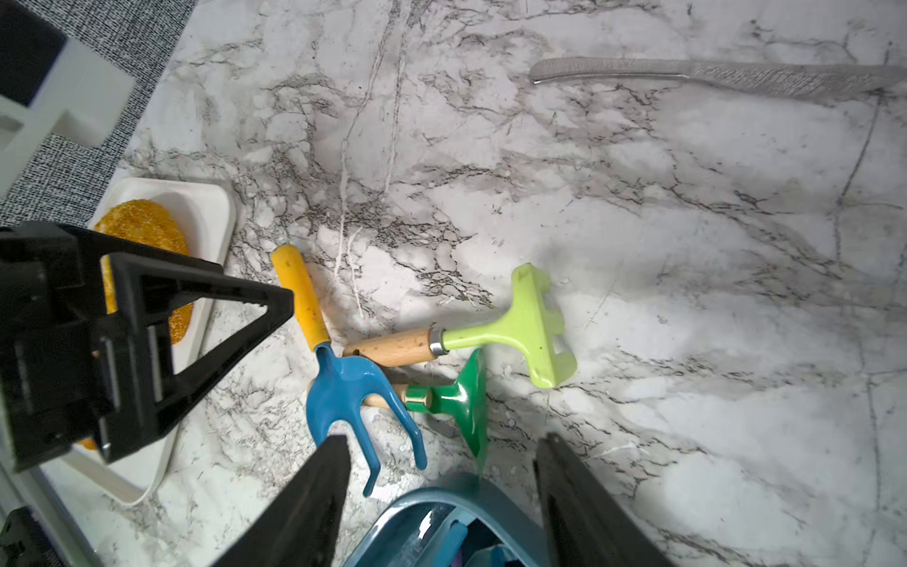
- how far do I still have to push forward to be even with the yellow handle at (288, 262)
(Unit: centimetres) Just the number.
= 19.5
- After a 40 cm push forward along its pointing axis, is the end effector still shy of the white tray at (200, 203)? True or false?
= false
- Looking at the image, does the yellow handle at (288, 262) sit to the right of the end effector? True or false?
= false
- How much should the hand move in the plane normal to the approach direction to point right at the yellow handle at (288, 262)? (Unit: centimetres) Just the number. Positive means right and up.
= -13.9, -3.0
